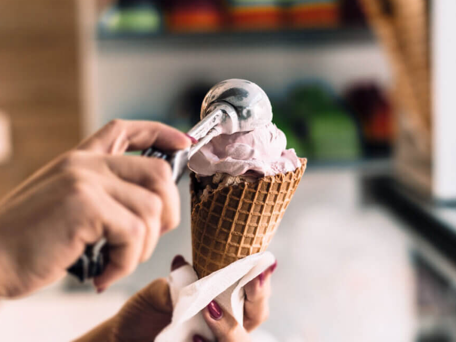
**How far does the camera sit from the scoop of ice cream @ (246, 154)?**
approximately 572mm

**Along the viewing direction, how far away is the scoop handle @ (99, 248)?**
approximately 531mm

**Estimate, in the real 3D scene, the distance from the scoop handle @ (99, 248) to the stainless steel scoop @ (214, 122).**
approximately 116mm

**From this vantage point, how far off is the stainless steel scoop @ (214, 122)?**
approximately 548mm

